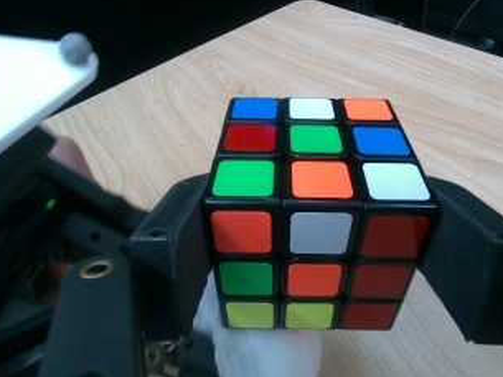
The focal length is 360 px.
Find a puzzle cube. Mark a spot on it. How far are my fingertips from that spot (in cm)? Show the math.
Where the fingertips would meet: at (306, 206), depth: about 11.2 cm
Puzzle cube: at (320, 208), depth: about 7.5 cm
Forward = object depth - fingertip depth = 7.5 - 11.2 = -3.7 cm
Right of the fingertips: about 0.0 cm
Down from the fingertips: about -0.2 cm
Distance = sqrt(forward^2 + right^2 + down^2) = sqrt((-3.7)^2 + 0.0^2 + (-0.2)^2) = 3.7 cm
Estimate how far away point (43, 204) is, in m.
0.113
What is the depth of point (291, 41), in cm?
43.4
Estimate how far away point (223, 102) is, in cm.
36.8
